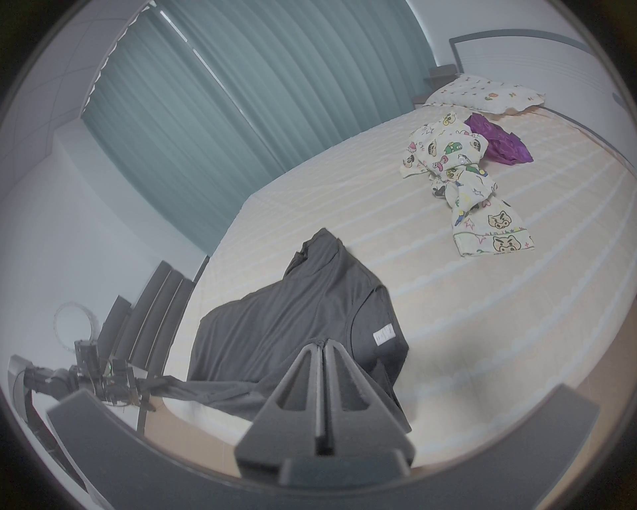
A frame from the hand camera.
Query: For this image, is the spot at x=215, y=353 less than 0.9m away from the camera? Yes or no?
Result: yes
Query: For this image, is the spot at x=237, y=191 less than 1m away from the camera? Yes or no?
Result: no
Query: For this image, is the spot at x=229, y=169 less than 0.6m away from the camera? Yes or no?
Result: no
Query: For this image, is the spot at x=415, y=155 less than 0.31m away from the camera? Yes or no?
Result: no
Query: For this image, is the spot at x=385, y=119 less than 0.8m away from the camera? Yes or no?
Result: no
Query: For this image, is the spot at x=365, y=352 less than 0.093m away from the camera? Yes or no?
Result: no
